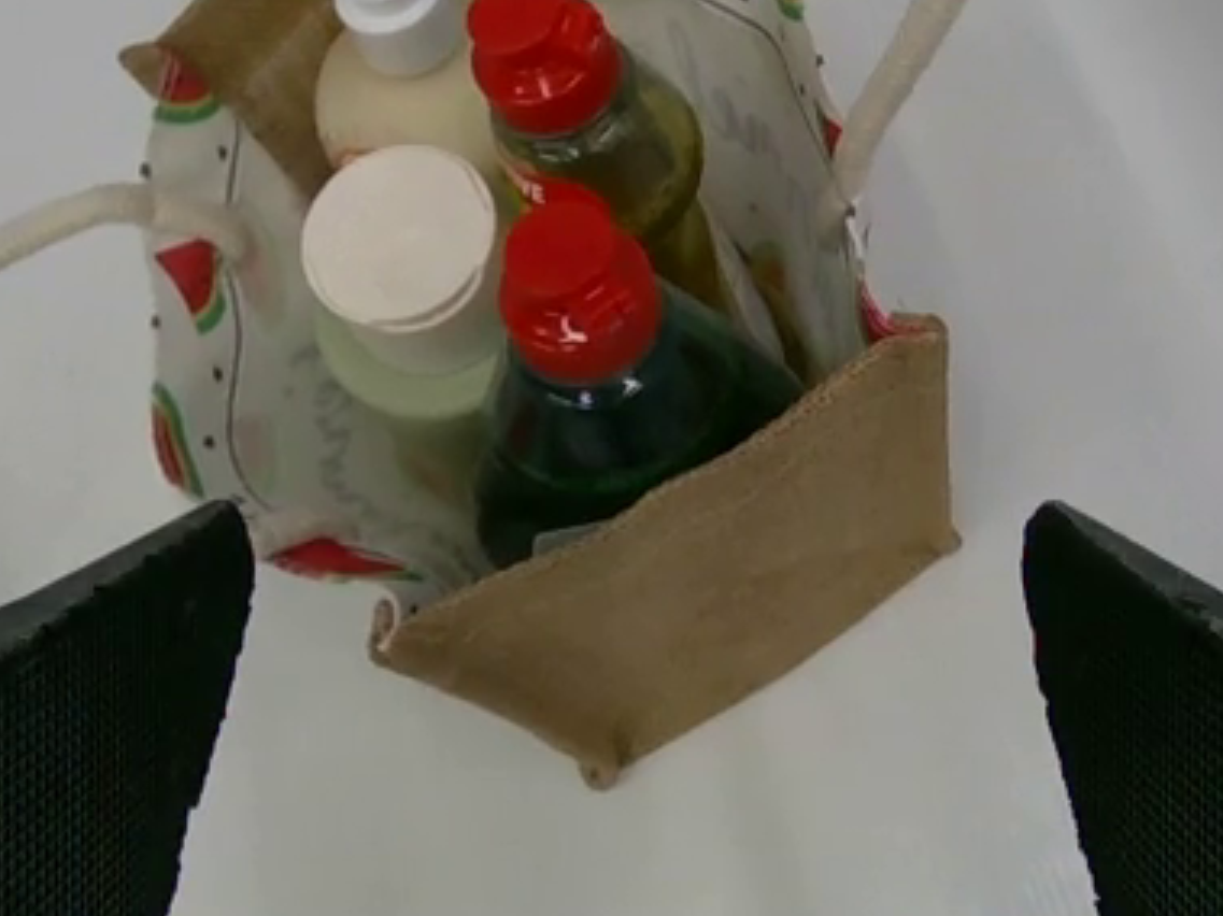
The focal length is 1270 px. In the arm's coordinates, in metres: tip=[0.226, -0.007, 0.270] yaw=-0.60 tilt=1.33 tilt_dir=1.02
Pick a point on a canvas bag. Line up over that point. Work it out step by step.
Canvas bag: at (614, 643)
Going straight down, the gripper lands at: (778, 794)
Error right in the image ≈ -0.032 m
Error up in the image ≈ 0.024 m
Image right, in the arm's axes = (cos(yaw), sin(yaw)) = (cos(-0.60), sin(-0.60)) = (0.825, -0.565)
Image up, in the arm's axes = (-sin(yaw), cos(yaw)) = (0.565, 0.825)
Move = error right × image right + error up × image up = -0.032 × (0.825, -0.565) + 0.024 × (0.565, 0.825) = (-0.013, 0.038) m
Goal = tip + move = (0.226, -0.007) + (-0.013, 0.038) = (0.213, 0.031) m
Distance to move = √((-0.013)² + 0.038²) = 0.040 m
Lined up before moving (within 0.02 m)? 0.040 ≥ 0.02, so no
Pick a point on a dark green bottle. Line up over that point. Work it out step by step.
Dark green bottle: at (630, 385)
Going straight down, the gripper lands at: (778, 794)
Error right in the image ≈ -0.014 m
Error up in the image ≈ 0.054 m
Image right, in the arm's axes = (cos(yaw), sin(yaw)) = (cos(-0.60), sin(-0.60)) = (0.825, -0.565)
Image up, in the arm's axes = (-sin(yaw), cos(yaw)) = (0.565, 0.825)
Move = error right × image right + error up × image up = -0.014 × (0.825, -0.565) + 0.054 × (0.565, 0.825) = (0.019, 0.052) m
Goal = tip + move = (0.226, -0.007) + (0.019, 0.052) = (0.245, 0.045) m
Distance to move = √(0.019² + 0.052²) = 0.055 m
Lined up before moving (within 0.02 m)? 0.055 ≥ 0.02, so no
